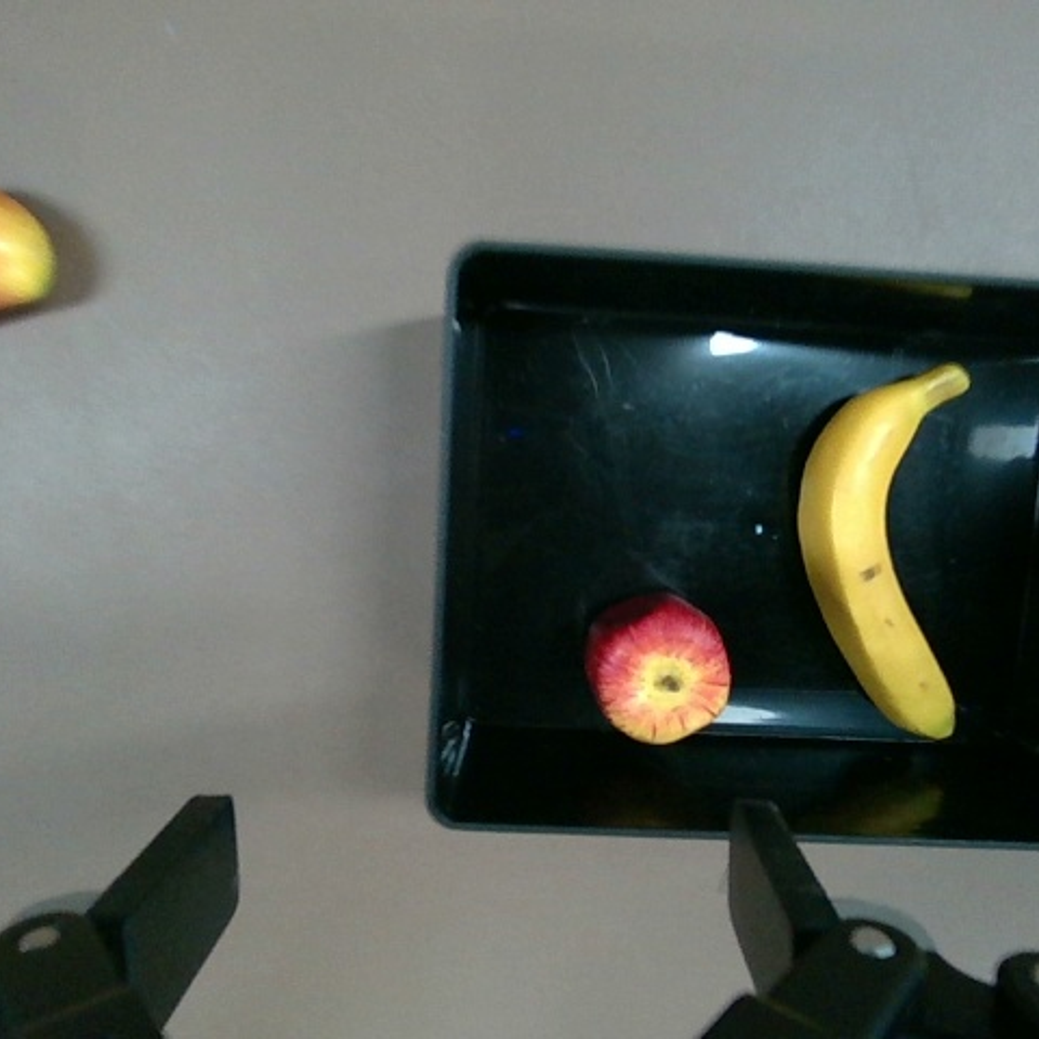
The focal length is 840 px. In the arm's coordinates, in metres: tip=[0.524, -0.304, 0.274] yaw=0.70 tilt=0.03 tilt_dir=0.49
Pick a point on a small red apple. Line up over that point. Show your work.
Small red apple: pixel (654, 650)
Where the gripper would land: (502, 597)
Error right in the image: about 0.070 m
Error up in the image: about -0.015 m
Image right, in the arm's axes = (cos(yaw), sin(yaw)) = (cos(0.70), sin(0.70)) = (0.765, 0.644)
Image up, in the arm's axes = (-sin(yaw), cos(yaw)) = (-0.644, 0.765)
Move = error right * image right + error up * image up = 0.070 * (0.765, 0.644) + (-0.015) * (-0.644, 0.765) = (0.063, 0.034) m
Target = tip + move = (0.524, -0.304) + (0.063, 0.034) = (0.587, -0.270) m
Distance to move = sqrt(0.063^2 + 0.034^2) = 0.072 m
Lined up to begin with (within 0.02 m)? 0.072 >= 0.02, so no
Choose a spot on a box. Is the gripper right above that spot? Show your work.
Box: pixel (641, 401)
Where the gripper would land: (502, 597)
Error right in the image: about 0.074 m
Error up in the image: about 0.101 m
Image right, in the arm's axes = (cos(yaw), sin(yaw)) = (cos(0.70), sin(0.70)) = (0.765, 0.644)
Image up, in the arm's axes = (-sin(yaw), cos(yaw)) = (-0.644, 0.765)
Move = error right * image right + error up * image up = 0.074 * (0.765, 0.644) + 0.101 * (-0.644, 0.765) = (-0.008, 0.125) m
Target = tip + move = (0.524, -0.304) + (-0.008, 0.125) = (0.516, -0.179) m
Distance to move = sqrt((-0.008)^2 + 0.125^2) = 0.125 m
Lined up (within 0.02 m)? 0.125 >= 0.02, so no
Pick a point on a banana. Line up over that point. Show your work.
Banana: pixel (862, 444)
Where the gripper would land: (502, 597)
Error right in the image: about 0.175 m
Error up in the image: about 0.077 m
Image right, in the arm's axes = (cos(yaw), sin(yaw)) = (cos(0.70), sin(0.70)) = (0.765, 0.644)
Image up, in the arm's axes = (-sin(yaw), cos(yaw)) = (-0.644, 0.765)
Move = error right * image right + error up * image up = 0.175 * (0.765, 0.644) + 0.077 * (-0.644, 0.765) = (0.084, 0.172) m
Target = tip + move = (0.524, -0.304) + (0.084, 0.172) = (0.608, -0.132) m
Distance to move = sqrt(0.084^2 + 0.172^2) = 0.191 m
Lined up to begin with (within 0.02 m)? 0.191 >= 0.02, so no
